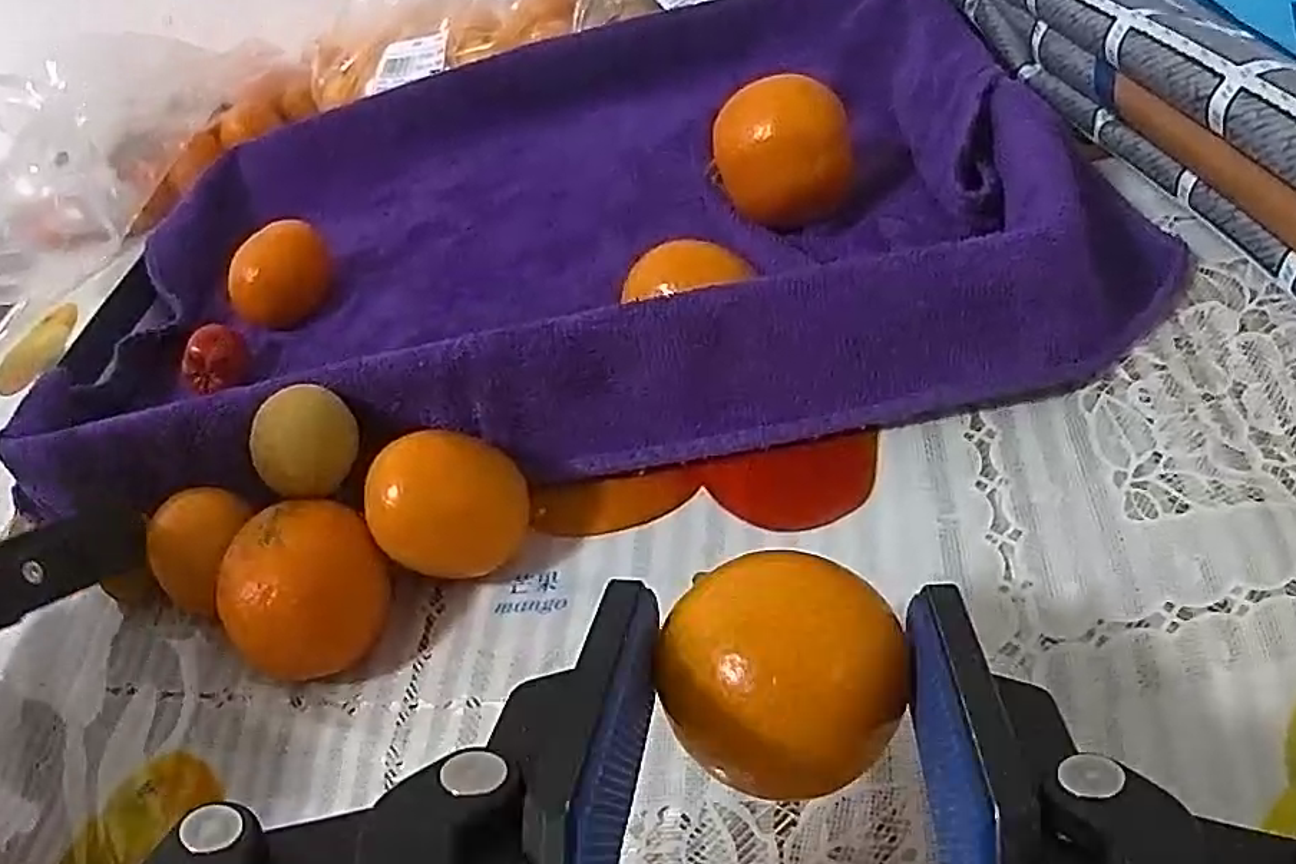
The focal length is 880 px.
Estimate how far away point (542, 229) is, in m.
0.282
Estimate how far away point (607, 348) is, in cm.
18.1
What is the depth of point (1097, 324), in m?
0.184
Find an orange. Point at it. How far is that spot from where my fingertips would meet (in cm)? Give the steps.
Where the fingertips would meet: pixel (788, 624), depth ≈ 12.9 cm
Orange: pixel (777, 659), depth ≈ 10.2 cm
Ahead = object depth - fingertip depth = 10.2 - 12.9 = -2.7 cm
Right of the fingertips ≈ -0.2 cm
Down from the fingertips ≈ -0.3 cm
Straight-line distance = √(ahead² + right² + down²) = √((-2.7)² + (-0.2)² + (-0.3)²) = 2.7 cm
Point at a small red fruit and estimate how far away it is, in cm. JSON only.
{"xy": [211, 356], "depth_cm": 24.4}
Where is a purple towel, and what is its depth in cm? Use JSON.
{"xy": [482, 207], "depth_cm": 30.8}
